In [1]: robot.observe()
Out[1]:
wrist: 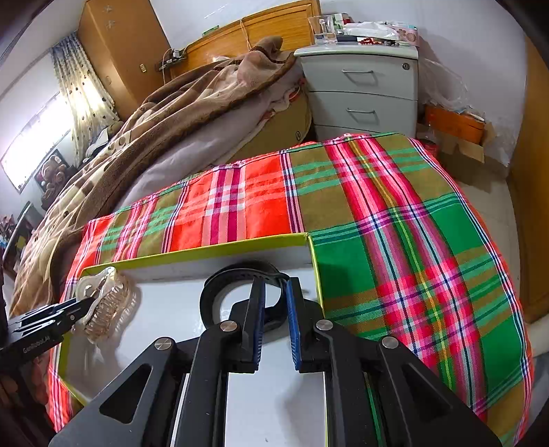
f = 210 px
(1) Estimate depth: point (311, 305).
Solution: about 0.091 m
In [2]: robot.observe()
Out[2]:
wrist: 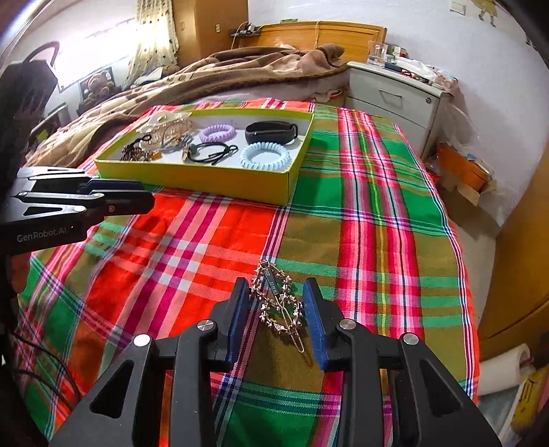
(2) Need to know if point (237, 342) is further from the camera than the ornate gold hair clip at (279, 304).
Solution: no
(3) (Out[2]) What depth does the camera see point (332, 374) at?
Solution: about 0.092 m
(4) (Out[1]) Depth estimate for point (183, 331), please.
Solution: about 0.138 m
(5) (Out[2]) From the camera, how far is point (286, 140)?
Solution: about 0.240 m
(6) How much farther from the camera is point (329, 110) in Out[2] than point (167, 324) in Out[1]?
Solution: 0.193 m
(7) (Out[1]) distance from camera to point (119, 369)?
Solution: about 0.123 m
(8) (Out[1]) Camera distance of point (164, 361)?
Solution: about 0.052 m
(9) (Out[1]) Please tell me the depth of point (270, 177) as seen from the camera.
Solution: about 0.220 m
